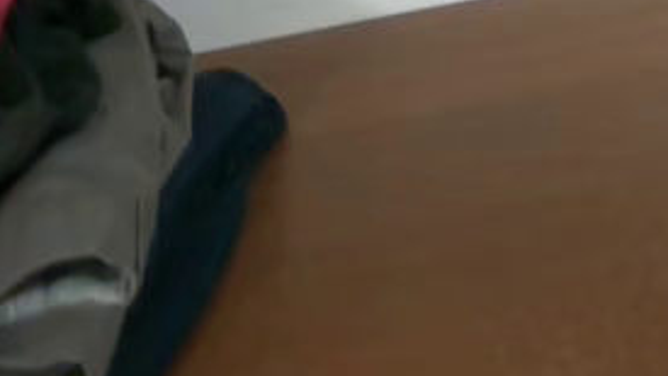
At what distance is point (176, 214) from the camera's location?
1.275 ft

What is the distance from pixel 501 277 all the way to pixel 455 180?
0.257 ft

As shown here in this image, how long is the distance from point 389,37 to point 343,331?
0.278 meters

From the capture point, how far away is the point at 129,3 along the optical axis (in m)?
0.453

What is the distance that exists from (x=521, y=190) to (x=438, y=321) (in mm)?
94

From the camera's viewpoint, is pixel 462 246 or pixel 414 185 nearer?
pixel 462 246

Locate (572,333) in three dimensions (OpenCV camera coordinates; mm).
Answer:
(98, 60, 318)

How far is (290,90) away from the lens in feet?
1.758

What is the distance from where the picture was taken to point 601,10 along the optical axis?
1.745ft

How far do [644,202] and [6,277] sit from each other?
0.272 metres

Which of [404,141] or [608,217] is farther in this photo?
[404,141]

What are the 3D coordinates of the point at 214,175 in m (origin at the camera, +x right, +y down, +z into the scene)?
(-0.058, -0.007, 0.420)

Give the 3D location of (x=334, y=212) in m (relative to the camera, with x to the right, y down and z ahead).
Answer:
(0.002, 0.012, 0.421)

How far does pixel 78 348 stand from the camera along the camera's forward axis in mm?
323

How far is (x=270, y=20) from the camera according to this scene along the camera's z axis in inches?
23.83

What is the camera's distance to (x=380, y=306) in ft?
1.174

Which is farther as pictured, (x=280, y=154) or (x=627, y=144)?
(x=280, y=154)

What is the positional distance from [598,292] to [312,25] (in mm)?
350

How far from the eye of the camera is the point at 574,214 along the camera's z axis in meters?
0.374

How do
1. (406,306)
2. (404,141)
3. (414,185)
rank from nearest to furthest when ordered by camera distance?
(406,306)
(414,185)
(404,141)

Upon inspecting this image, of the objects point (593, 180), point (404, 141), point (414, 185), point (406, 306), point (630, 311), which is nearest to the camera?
point (630, 311)

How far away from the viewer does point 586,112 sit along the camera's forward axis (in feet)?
1.438

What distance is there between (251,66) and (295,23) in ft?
0.182
